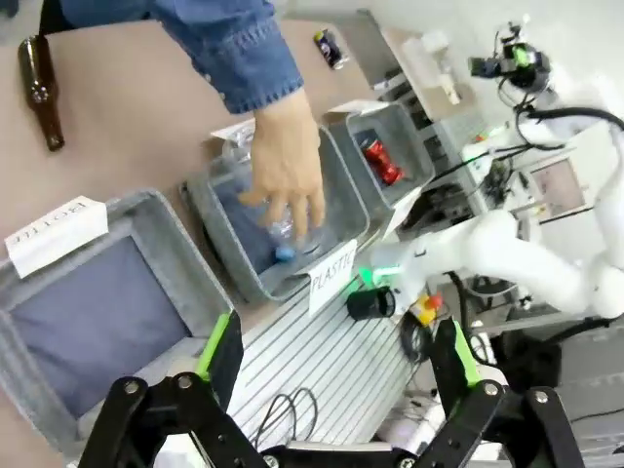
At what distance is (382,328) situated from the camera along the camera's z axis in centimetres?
76.0

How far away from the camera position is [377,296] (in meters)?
0.669

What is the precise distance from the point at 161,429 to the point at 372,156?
0.741 m

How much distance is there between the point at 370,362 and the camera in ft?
2.312

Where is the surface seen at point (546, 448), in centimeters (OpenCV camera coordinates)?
(6.0, 5.2, 6.9)

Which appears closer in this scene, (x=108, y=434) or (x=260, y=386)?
(x=108, y=434)

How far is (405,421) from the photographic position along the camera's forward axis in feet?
2.333

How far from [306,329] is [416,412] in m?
0.367

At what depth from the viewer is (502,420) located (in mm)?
87

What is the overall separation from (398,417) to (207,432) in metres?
0.737

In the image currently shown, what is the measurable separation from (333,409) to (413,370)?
10.61 inches

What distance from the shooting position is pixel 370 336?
72.5 cm

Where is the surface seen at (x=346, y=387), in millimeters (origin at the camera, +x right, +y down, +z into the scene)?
(53, 259, 639)

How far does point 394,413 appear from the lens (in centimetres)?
70.3

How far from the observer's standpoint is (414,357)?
0.803 m

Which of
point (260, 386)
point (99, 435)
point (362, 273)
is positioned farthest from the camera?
point (362, 273)

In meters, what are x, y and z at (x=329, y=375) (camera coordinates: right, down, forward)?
(0.018, 0.227, 0.619)

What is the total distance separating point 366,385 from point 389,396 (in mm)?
78

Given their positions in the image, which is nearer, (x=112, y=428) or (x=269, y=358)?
(x=112, y=428)

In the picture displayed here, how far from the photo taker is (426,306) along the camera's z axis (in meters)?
0.835

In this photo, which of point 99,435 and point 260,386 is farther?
point 260,386

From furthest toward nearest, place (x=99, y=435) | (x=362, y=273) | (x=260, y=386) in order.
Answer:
(x=362, y=273) → (x=260, y=386) → (x=99, y=435)

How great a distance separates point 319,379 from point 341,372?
0.057 m
